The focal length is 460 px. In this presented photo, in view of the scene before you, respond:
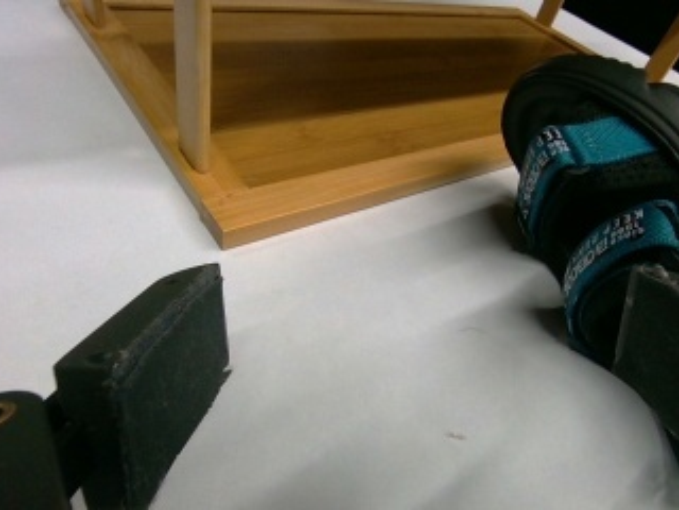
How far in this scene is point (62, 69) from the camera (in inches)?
9.34

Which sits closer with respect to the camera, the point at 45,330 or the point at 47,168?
the point at 45,330

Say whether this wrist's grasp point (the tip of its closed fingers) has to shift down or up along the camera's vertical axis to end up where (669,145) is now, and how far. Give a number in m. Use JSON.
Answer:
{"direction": "up", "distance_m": 0.046}

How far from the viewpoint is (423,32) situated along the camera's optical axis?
1.281 ft

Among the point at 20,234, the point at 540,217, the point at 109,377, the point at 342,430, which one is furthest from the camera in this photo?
the point at 540,217

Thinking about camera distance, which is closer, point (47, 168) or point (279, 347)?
point (279, 347)

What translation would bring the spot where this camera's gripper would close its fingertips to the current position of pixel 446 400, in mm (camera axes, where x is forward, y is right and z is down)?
(39, 15, 42)

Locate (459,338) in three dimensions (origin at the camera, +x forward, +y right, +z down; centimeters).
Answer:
(16.9, 4.5, 3.1)

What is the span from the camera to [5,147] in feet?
0.63

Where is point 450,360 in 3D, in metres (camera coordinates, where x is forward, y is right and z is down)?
(0.162, 0.040, 0.038)

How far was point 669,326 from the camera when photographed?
7.5 centimetres

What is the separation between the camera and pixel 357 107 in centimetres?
26.9

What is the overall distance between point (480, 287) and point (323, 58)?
0.20 m

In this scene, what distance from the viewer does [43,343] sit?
0.14 metres

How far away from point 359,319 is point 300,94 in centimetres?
15.4

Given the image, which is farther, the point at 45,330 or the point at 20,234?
the point at 20,234

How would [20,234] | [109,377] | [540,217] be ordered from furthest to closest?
[540,217], [20,234], [109,377]

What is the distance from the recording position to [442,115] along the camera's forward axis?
0.938 feet

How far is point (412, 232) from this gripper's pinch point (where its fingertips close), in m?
0.10

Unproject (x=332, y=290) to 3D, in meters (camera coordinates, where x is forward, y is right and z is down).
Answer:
(0.173, -0.002, 0.013)

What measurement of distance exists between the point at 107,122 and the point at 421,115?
169 mm

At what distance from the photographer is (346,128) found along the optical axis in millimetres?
249

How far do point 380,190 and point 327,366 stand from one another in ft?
0.30

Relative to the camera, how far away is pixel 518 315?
0.18 metres

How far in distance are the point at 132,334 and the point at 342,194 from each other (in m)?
0.14

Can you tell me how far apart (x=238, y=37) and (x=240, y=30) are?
1.1cm

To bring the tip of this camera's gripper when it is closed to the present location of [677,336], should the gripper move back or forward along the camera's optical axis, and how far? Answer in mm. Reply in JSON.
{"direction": "back", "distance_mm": 38}
